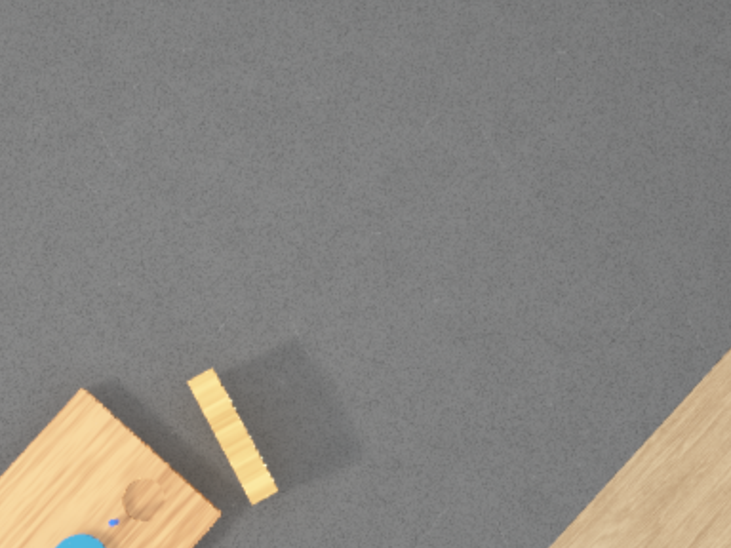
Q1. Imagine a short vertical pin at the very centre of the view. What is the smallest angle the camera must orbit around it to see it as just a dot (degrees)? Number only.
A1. 13

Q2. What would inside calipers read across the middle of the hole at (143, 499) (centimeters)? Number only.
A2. 3.4

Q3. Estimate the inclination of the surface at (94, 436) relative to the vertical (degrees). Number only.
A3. 90

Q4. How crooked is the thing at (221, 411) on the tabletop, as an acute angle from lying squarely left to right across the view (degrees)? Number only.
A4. 60

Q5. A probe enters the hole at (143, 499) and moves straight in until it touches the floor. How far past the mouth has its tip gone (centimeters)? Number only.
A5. 0.6

